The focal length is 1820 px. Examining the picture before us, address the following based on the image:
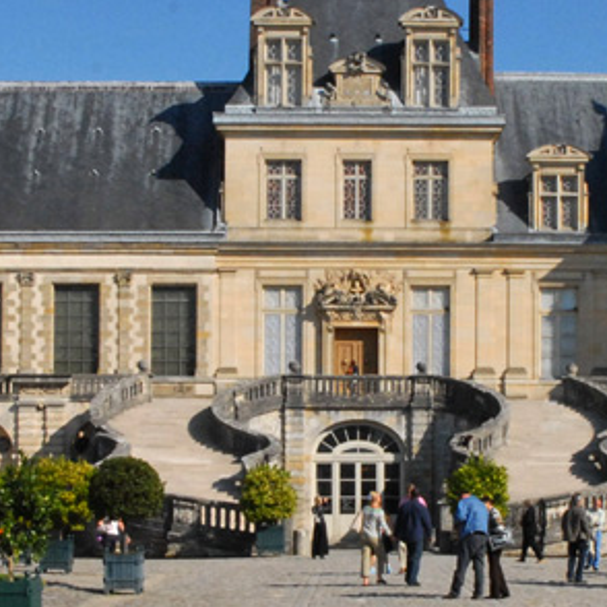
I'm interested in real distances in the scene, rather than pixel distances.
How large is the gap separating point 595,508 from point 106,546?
9154 mm

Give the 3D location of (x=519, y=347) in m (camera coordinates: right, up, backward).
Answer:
(5.56, -1.14, -46.68)

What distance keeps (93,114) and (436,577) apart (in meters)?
25.1

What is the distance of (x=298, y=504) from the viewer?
4003 centimetres

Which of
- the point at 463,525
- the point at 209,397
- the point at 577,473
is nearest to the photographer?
the point at 463,525

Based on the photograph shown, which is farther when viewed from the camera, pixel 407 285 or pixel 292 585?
pixel 407 285

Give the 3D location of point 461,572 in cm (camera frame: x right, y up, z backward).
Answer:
(203, -346, -2329)

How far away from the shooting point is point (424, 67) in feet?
155

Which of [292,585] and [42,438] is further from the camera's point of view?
[42,438]

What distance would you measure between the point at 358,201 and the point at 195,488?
11803 millimetres

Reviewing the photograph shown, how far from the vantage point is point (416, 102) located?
47.2 metres

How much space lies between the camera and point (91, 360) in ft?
153

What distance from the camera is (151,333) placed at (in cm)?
4697

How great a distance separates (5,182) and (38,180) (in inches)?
34.0

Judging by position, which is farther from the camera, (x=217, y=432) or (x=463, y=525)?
(x=217, y=432)

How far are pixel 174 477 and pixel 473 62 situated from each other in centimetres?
1563

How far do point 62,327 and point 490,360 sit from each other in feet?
36.2

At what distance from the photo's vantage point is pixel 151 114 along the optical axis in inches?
1977

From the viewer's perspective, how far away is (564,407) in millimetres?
44155

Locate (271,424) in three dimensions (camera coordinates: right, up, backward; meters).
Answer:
(-0.74, -2.81, -42.30)

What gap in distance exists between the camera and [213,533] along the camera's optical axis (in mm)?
35742

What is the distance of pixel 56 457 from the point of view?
43.0 meters

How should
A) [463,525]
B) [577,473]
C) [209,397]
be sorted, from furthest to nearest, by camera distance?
[209,397], [577,473], [463,525]
